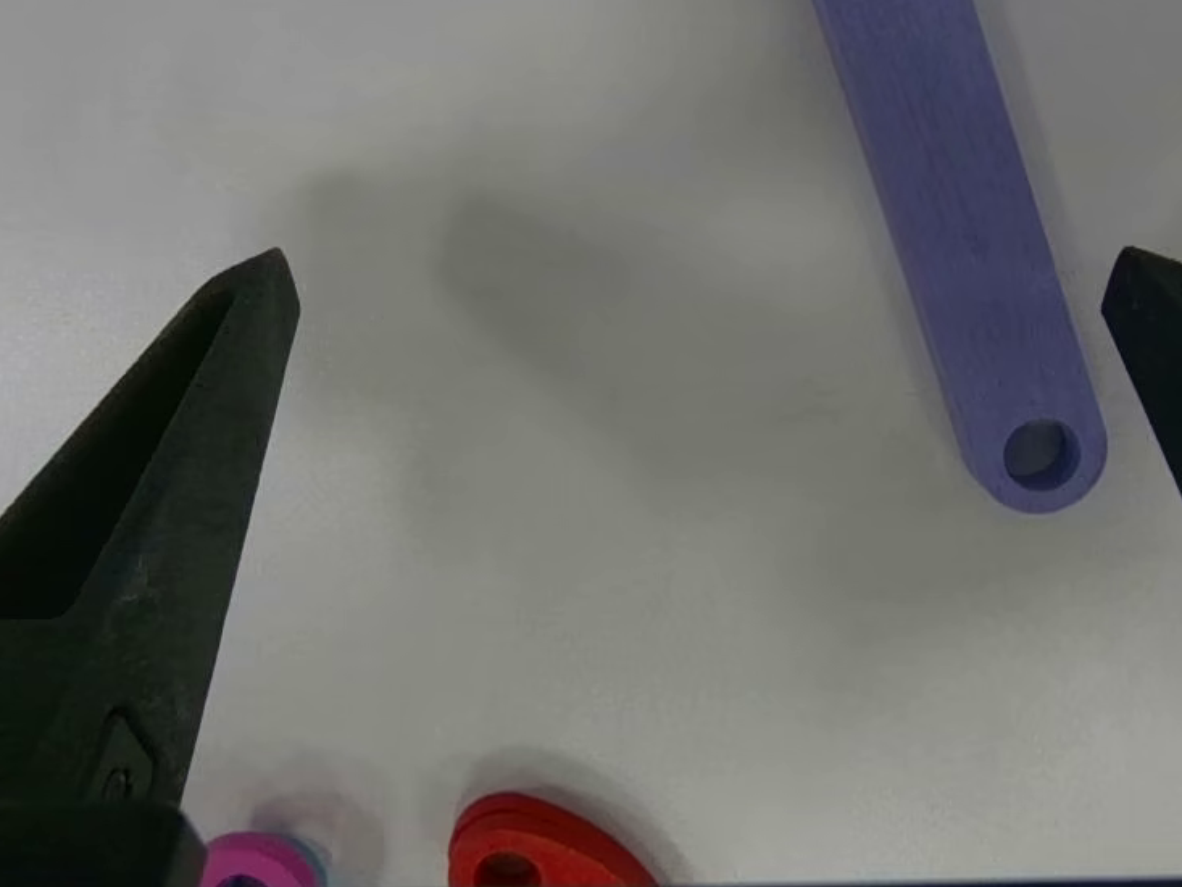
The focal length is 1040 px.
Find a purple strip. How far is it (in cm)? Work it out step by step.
Pixel: (948, 191)
Endpoints: (883, 211), (1024, 165)
Size in the image = sqrt((1024 - 883)^2 + (211 - 165)^2) = 148 px
Real size ≈ 1.9 cm
Distance from the camera = focal length * real size / size in the image = 1040 * 1.9 / 148 = 13.4 cm
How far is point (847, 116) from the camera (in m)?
0.140
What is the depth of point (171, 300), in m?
0.148
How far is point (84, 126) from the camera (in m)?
0.146
